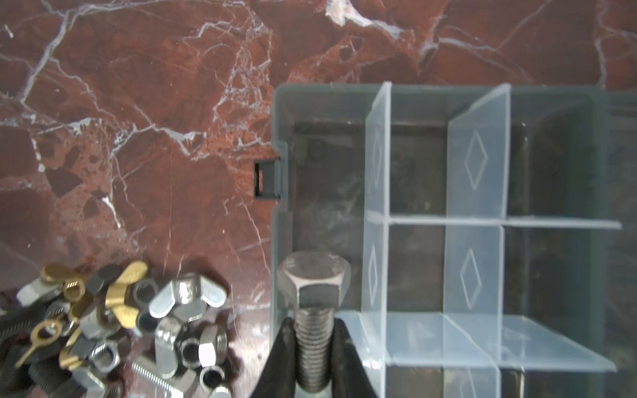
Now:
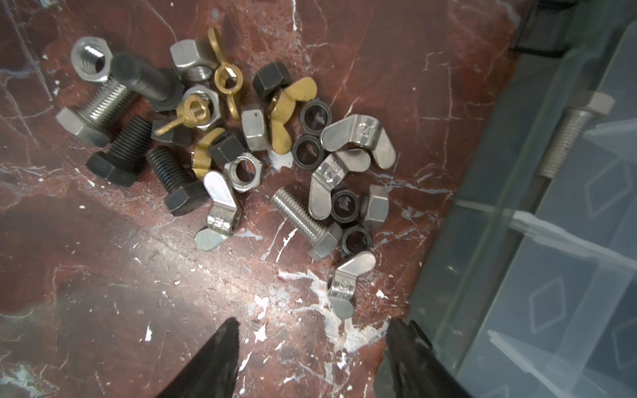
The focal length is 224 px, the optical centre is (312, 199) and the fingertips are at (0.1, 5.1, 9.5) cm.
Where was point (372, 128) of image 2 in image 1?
[190, 285]
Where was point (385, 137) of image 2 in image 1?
[207, 283]
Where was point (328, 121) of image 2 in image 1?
[155, 292]
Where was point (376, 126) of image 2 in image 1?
[193, 282]
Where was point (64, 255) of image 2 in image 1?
out of view
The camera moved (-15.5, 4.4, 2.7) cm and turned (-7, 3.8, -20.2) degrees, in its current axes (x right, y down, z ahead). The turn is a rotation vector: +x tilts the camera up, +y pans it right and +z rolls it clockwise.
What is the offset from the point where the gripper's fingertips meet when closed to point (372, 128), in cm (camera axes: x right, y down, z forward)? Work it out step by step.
Same point in image 1: (190, 285)
Lens distortion: small
Corrected for the turn = (190, 285) rotated by (7, -3.8, 20.2) degrees = (156, 208)
Parallax in x = 156 − 372 = -216 px
Pixels from centre = 156 − 312 = -156 px
Depth = (focal length × move right − pixels from centre × move ahead) / parallax = (224 × (-15.5) − (-156) × 2.7) / (-216) = (-3472 − (-421.2)) / (-216) = -3050.8 / (-216) = 14.1 cm
Right of the camera ≈ 3.8 cm
Down from the camera ≈ -4.2 cm
Offset = (right, down, depth) − fingertips = (3.8, -4.2, 14.1) − (0.1, 5.1, 9.5) = (3.7, -9.3, 4.6) cm
Between the fingers? no
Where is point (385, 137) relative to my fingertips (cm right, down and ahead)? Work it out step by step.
Same point in image 1: (207, 283)
Lens distortion: small
Corrected for the turn = (207, 283) rotated by (7, -3.8, 20.2) degrees = (173, 212)
Parallax in x = 173 − 385 = -212 px
Pixels from centre = 173 − 312 = -139 px
Depth = (focal length × move right − pixels from centre × move ahead) / parallax = (224 × (-15.5) − (-139) × 2.7) / (-212) = (-3472 − (-375.3)) / (-212) = -3096.7 / (-212) = 14.6 cm
Right of the camera ≈ 4.8 cm
Down from the camera ≈ -3.8 cm
Offset = (right, down, depth) − fingertips = (4.8, -3.8, 14.6) − (0.1, 5.1, 9.5) = (4.7, -8.9, 5.1) cm
Between the fingers? no
